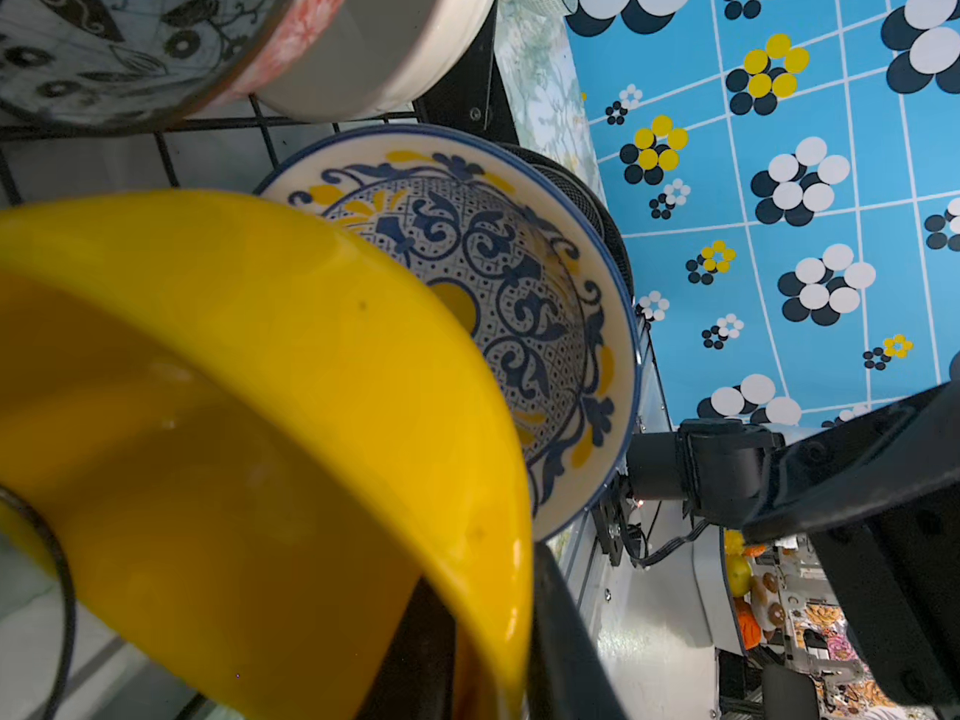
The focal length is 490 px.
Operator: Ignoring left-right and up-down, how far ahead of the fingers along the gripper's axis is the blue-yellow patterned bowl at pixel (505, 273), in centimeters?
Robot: 9.4
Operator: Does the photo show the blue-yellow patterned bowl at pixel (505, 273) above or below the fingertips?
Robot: above
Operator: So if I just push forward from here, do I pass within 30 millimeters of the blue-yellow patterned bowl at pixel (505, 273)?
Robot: yes
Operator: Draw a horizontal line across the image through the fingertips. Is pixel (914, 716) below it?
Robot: yes
